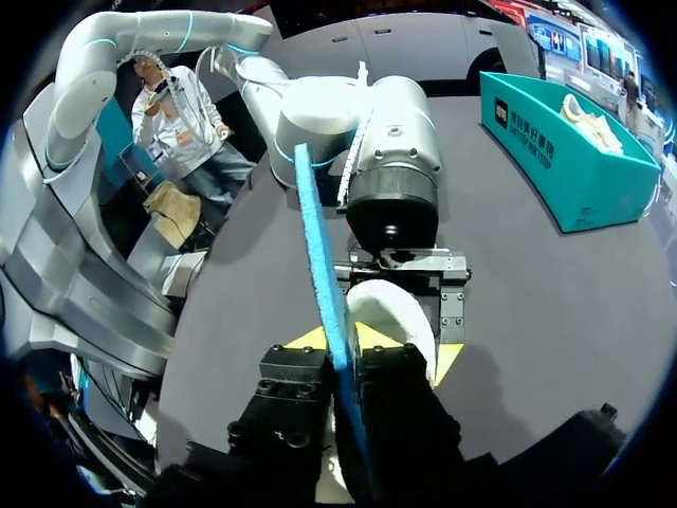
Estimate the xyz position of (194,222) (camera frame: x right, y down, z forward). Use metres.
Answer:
(-1.193, -0.166, 1.504)

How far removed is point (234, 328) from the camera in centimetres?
26.8

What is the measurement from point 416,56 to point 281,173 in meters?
2.277

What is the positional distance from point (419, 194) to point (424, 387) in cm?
11.0

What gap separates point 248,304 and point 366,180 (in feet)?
0.795

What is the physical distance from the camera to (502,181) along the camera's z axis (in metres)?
0.292

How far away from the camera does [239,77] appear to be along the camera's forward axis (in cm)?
32.6

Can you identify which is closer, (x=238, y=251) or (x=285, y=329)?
(x=285, y=329)

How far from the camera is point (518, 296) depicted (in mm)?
186

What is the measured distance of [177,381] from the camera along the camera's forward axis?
0.228 metres

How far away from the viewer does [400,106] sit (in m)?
0.222

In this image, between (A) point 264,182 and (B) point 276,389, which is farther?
(A) point 264,182

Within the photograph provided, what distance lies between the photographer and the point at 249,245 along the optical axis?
0.368 metres

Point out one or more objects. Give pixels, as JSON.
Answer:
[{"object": "blue insole", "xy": [317, 243]}]

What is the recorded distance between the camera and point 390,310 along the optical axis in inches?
4.50

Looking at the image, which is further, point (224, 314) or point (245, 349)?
point (224, 314)

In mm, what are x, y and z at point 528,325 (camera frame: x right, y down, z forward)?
(194, 86, 163)

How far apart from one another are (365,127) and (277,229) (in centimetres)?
22.1
